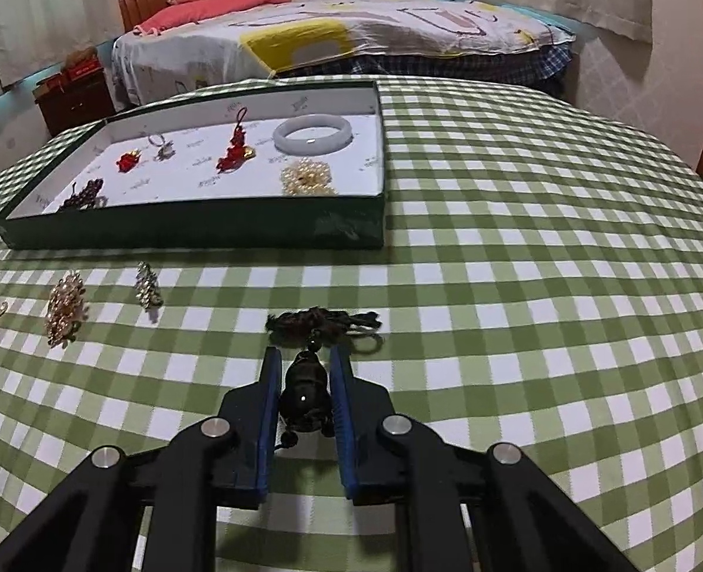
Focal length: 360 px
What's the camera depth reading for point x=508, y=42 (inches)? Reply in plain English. Looking through the camera, point x=508, y=42 is about 34.2 inches away.
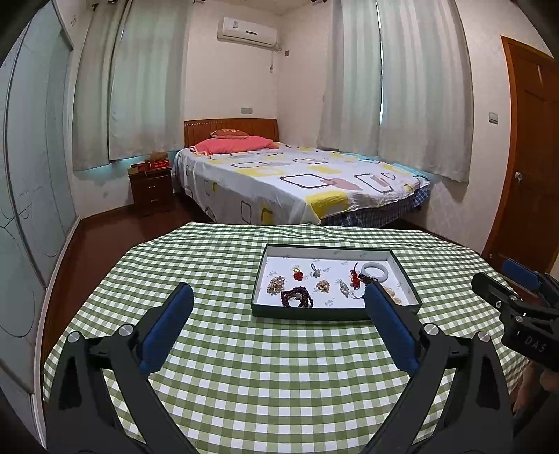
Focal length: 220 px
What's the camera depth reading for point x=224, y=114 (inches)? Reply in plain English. Looking through the camera, point x=224, y=114 is about 96.5 inches away.
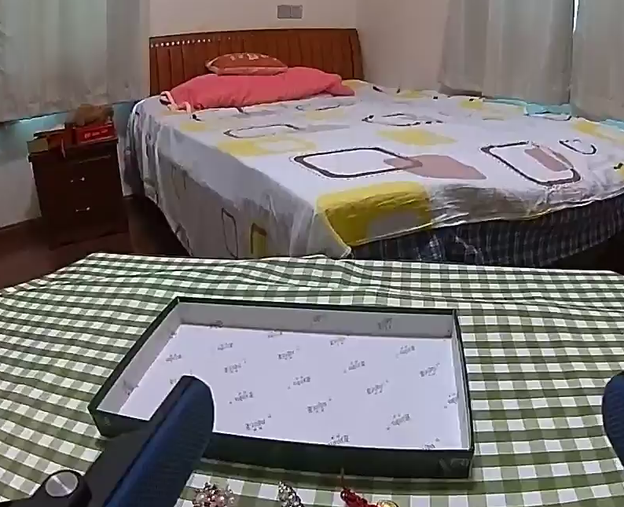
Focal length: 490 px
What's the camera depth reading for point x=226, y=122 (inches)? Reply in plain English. Looking through the camera, point x=226, y=122 is about 67.5 inches away.
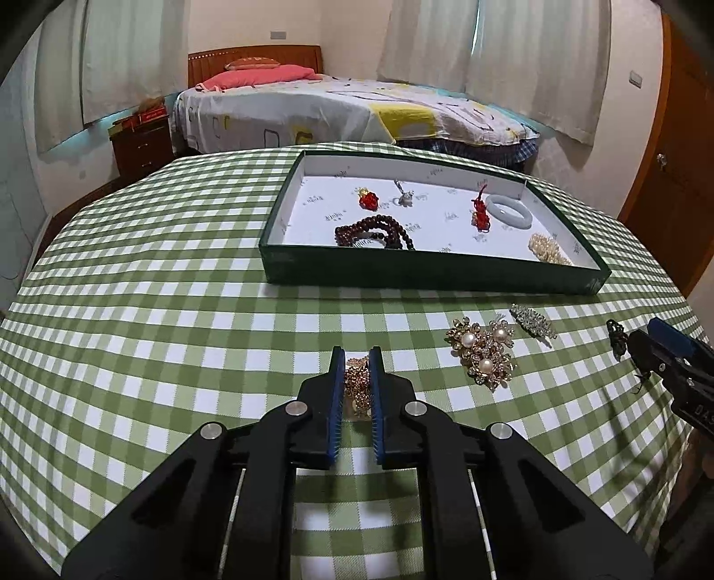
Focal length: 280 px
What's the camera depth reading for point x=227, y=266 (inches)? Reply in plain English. Looking through the camera, point x=227, y=266 is about 8.0 inches away.
